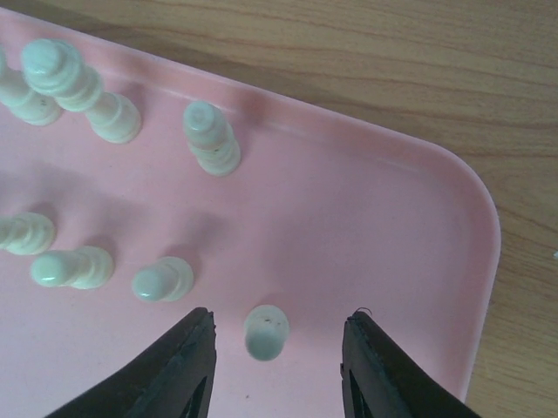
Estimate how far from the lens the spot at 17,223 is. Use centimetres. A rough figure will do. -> 11 cm.
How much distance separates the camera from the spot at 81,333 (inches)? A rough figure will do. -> 5 in.
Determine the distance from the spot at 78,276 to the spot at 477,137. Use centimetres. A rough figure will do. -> 16 cm.
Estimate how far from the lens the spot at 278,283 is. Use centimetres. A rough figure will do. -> 13 cm.
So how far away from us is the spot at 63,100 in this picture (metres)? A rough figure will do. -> 0.10 m.
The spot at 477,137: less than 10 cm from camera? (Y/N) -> N.
